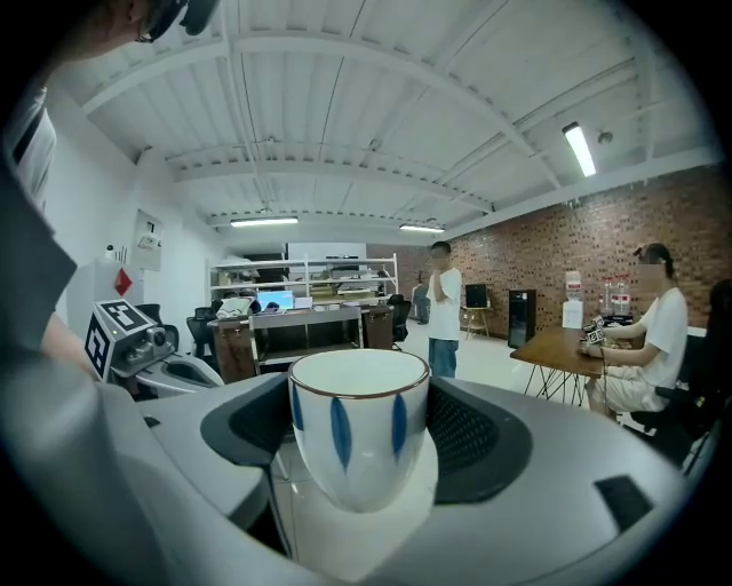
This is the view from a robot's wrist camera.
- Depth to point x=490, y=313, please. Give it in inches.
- Depth: 128.2 in.
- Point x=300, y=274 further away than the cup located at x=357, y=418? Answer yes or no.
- yes
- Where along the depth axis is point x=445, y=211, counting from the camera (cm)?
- Close to 343.8 cm.
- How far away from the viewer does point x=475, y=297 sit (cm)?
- Roughly 320.6 cm.
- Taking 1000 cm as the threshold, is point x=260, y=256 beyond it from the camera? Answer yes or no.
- no
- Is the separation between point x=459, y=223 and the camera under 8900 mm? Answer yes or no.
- yes
